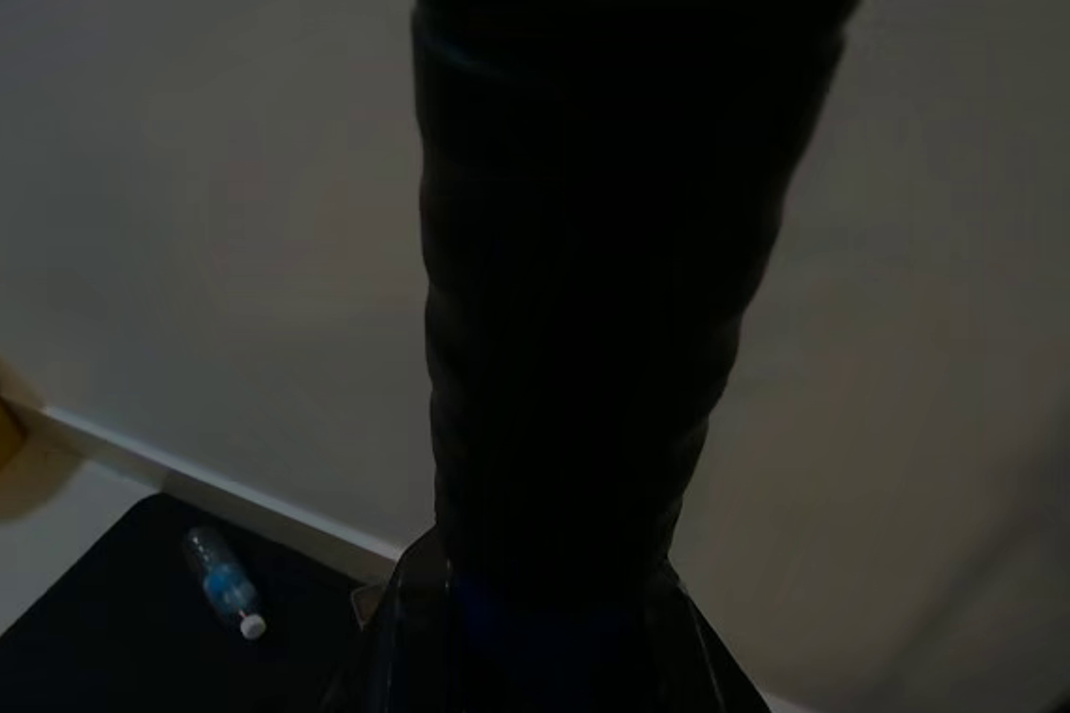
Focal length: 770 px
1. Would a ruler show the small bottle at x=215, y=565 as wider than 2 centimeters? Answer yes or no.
Yes.
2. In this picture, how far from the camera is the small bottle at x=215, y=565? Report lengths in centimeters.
Approximately 99.4 centimeters.
